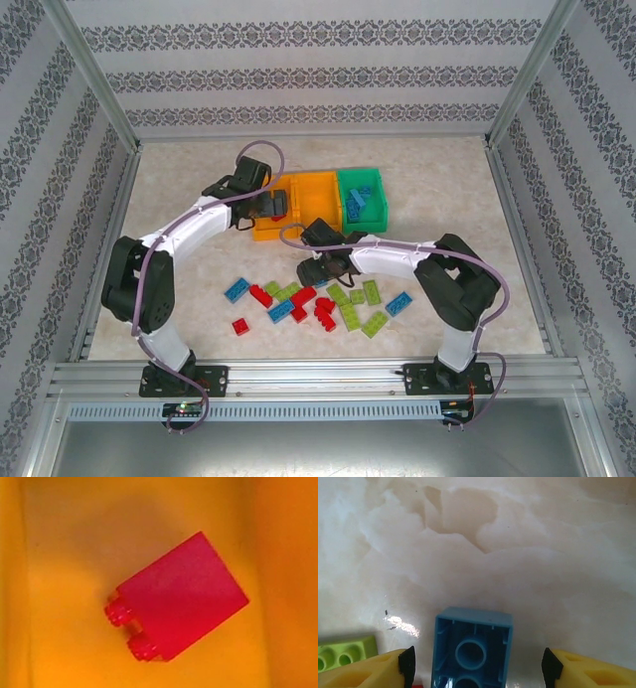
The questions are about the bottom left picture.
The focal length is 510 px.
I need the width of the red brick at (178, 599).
I'd put it at 4.3 centimetres.
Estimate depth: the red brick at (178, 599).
Estimated at 18.0 centimetres.
